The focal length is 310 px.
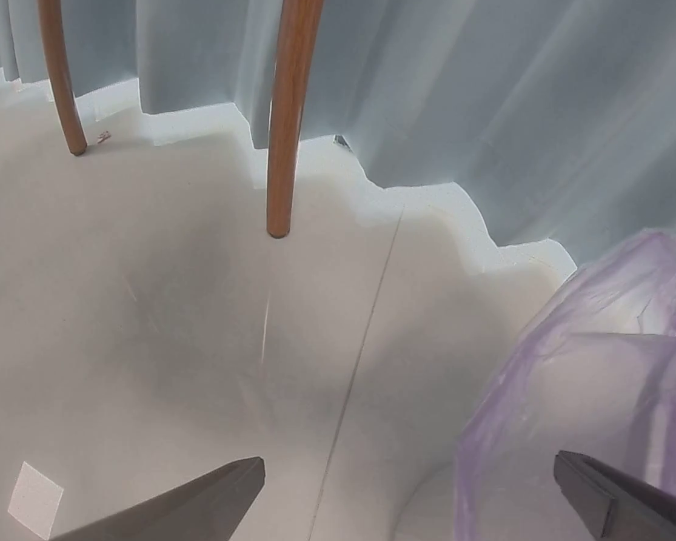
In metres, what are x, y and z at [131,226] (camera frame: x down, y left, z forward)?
(-0.056, 0.246, 0.351)

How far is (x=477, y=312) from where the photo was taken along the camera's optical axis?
0.392 metres

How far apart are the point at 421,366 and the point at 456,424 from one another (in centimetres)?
7.5

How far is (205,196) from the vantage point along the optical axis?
1.322 ft

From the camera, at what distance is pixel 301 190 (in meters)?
0.447

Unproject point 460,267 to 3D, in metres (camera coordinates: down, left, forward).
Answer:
(-0.006, -0.176, 0.431)

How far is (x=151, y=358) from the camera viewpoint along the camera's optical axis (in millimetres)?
272

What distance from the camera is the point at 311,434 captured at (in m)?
0.260

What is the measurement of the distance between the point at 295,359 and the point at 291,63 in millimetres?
257

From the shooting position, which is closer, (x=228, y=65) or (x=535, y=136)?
(x=535, y=136)

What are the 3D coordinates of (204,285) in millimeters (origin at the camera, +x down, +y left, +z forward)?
(13, 141, 329)

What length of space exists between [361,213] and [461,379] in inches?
10.35

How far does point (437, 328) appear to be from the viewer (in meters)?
0.363

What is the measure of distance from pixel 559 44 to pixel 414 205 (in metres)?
0.301

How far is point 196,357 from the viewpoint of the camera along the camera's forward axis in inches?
11.11

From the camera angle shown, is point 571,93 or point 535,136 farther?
point 535,136

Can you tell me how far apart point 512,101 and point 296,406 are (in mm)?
431

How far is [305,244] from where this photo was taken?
39.2 centimetres

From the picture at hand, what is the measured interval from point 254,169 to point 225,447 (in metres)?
0.358

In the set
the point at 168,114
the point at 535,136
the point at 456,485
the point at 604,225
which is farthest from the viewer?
the point at 168,114

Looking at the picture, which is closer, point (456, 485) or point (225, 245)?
point (456, 485)

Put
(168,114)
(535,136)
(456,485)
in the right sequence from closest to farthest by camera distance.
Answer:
(456,485) → (535,136) → (168,114)

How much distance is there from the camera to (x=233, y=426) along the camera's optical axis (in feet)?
0.828
